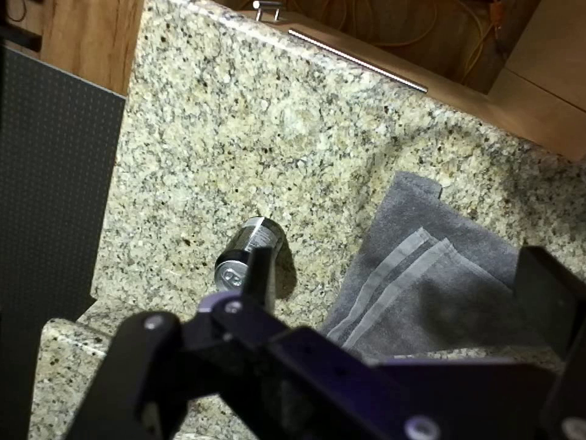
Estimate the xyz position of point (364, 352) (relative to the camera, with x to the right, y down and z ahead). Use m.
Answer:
(0.108, 0.201, 0.672)

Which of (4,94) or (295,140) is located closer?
(295,140)

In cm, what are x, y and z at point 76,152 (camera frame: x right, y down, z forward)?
(-77.3, -24.2, 164.3)

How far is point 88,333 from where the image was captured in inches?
26.01

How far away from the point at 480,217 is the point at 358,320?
0.23 meters

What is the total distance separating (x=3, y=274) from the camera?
1.97 m

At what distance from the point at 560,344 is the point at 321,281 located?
529 millimetres

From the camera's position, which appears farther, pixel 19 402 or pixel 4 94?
pixel 19 402

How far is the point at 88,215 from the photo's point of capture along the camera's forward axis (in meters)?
1.75

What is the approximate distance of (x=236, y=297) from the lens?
4.73 inches

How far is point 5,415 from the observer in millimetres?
2397

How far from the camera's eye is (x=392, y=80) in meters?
0.53

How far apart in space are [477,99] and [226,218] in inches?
14.96

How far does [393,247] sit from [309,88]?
0.23 meters

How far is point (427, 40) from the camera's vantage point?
1.02 meters

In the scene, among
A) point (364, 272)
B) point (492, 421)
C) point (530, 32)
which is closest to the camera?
point (492, 421)

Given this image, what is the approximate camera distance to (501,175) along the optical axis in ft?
1.76

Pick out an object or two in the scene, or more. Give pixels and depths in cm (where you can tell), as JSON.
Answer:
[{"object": "granite counter", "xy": [196, 153], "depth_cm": 61.0}, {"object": "can", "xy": [246, 247]}]
